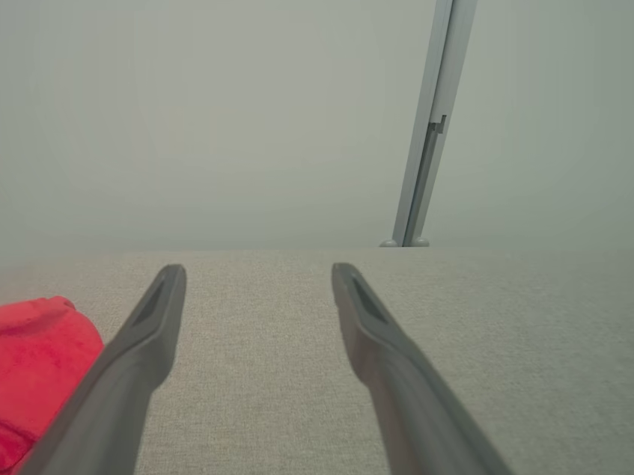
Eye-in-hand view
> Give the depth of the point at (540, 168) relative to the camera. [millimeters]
846 mm.
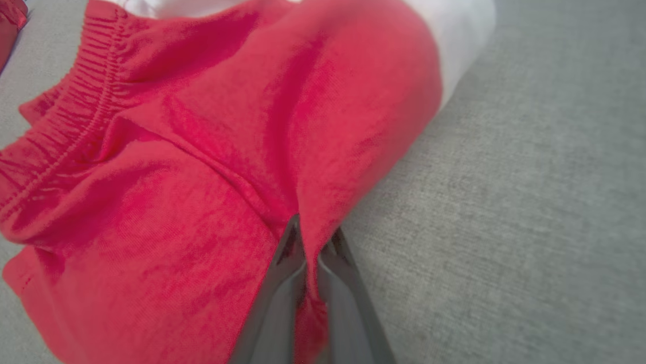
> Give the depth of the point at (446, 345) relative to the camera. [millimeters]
81 mm.
